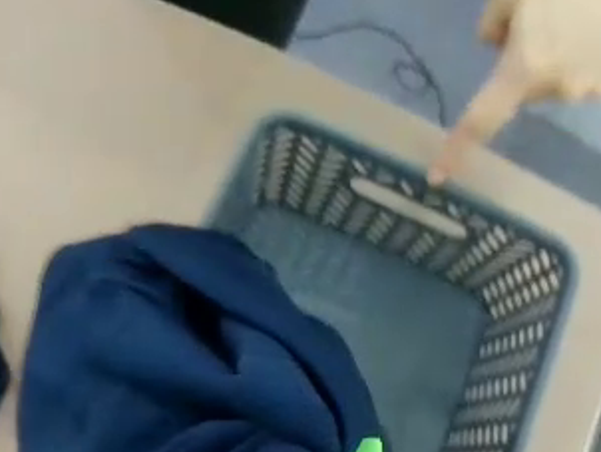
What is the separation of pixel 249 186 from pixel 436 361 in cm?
18.9

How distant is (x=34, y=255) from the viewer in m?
0.51

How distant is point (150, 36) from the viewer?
579 mm

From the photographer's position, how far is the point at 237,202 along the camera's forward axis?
45.6 cm

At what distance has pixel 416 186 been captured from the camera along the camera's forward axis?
0.44 meters

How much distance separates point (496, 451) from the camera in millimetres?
405

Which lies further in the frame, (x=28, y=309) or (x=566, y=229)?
(x=566, y=229)

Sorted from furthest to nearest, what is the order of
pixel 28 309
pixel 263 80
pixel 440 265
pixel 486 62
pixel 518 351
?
1. pixel 486 62
2. pixel 263 80
3. pixel 440 265
4. pixel 28 309
5. pixel 518 351

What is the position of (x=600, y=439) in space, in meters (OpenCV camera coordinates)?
(0.656, 0.456, 1.448)

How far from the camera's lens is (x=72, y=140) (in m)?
0.54

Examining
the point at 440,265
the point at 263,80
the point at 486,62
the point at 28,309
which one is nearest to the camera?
the point at 28,309

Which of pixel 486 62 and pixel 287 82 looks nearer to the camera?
pixel 287 82

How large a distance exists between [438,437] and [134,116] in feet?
1.10

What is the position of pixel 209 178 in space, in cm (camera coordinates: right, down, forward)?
(-6.8, -3.7, 54.6)

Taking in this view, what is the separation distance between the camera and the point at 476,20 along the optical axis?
175.5cm

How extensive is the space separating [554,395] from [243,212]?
0.28m

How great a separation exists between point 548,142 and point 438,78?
0.31 meters

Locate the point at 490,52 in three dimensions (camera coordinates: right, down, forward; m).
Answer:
(0.460, -0.438, 1.730)

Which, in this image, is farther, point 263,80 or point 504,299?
point 263,80

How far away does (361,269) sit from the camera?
0.54m

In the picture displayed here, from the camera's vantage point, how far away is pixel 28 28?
567mm

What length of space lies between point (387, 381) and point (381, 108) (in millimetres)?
222

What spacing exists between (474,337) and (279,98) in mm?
241
